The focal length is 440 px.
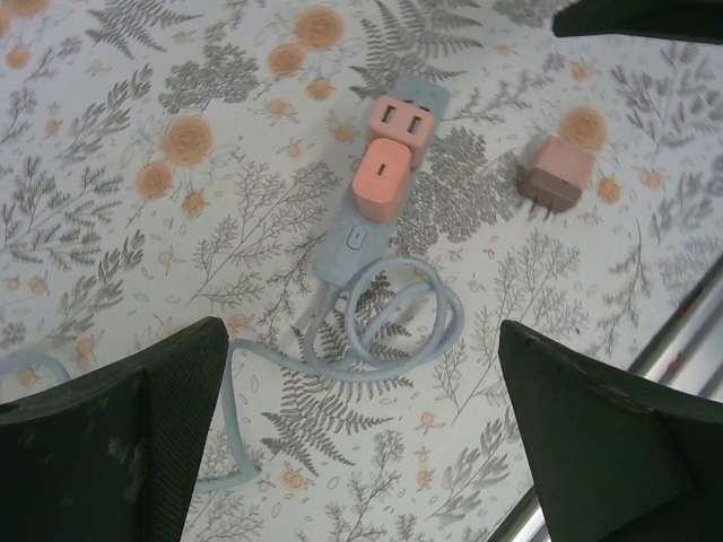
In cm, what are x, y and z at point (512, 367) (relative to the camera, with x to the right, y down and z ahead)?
(4.7, 2.9, 13.5)

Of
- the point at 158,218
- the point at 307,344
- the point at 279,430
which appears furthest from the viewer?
the point at 158,218

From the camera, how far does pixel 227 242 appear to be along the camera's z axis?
0.348 m

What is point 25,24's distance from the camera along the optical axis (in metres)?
0.374

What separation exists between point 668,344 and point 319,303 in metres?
0.274

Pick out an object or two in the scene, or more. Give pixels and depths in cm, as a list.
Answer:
- loose plug (556, 175): 33.2 cm
- grey-blue strip (353, 237): 31.9 cm

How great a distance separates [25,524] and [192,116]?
13.85 inches

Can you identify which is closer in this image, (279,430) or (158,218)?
(279,430)

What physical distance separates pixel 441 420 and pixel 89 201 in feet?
1.066

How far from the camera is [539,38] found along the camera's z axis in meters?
0.377

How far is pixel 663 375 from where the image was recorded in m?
0.338

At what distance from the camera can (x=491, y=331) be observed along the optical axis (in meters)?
0.341

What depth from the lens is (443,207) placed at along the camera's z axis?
0.355 meters

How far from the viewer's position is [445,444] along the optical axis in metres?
0.328

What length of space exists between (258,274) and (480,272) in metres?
0.174

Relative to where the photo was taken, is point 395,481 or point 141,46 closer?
point 395,481

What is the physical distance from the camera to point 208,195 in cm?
35.4

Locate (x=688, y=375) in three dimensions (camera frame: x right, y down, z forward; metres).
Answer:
(0.256, 0.080, 0.338)
